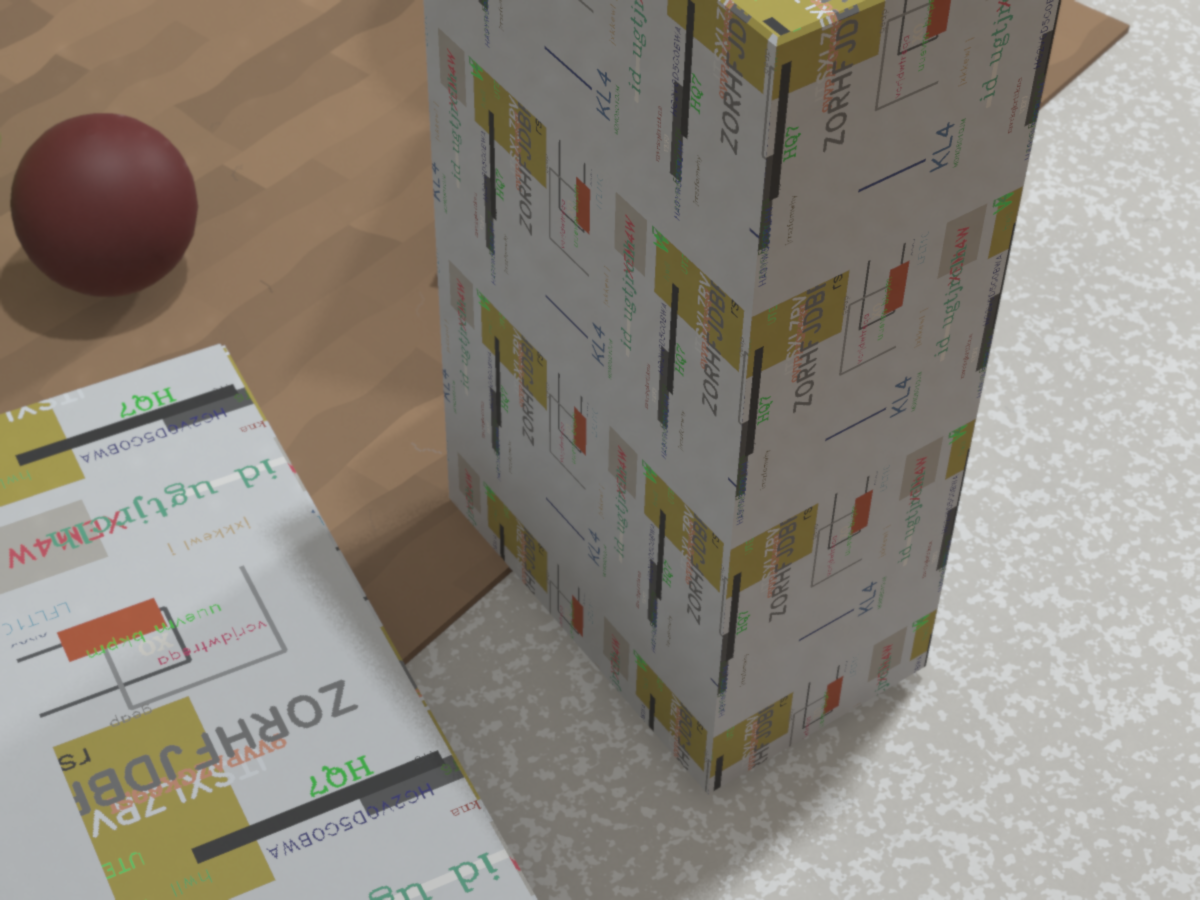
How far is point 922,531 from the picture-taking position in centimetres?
41.7

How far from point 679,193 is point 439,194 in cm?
9.1

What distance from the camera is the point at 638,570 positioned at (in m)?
0.41

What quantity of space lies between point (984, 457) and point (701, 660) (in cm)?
12.4

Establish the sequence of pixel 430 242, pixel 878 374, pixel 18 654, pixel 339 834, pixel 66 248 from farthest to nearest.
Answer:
1. pixel 430 242
2. pixel 66 248
3. pixel 18 654
4. pixel 339 834
5. pixel 878 374

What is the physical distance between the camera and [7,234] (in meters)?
0.55

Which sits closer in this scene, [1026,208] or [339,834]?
[339,834]

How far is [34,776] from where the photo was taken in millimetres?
412

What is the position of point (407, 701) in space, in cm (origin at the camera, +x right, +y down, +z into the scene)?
(-3.8, 5.0, 42.6)

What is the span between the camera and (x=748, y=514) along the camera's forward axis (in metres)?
0.37

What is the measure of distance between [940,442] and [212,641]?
15.1cm

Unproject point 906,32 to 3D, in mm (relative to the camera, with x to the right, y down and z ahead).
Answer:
(45, -61, 316)

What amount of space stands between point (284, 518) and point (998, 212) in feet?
0.57

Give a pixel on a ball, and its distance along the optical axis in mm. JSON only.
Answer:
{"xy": [104, 204], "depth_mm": 500}

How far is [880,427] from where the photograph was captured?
38.2 cm

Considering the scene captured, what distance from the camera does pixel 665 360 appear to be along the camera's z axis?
0.37 meters

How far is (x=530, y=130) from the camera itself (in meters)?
0.38

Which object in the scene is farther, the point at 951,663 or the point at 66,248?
the point at 66,248
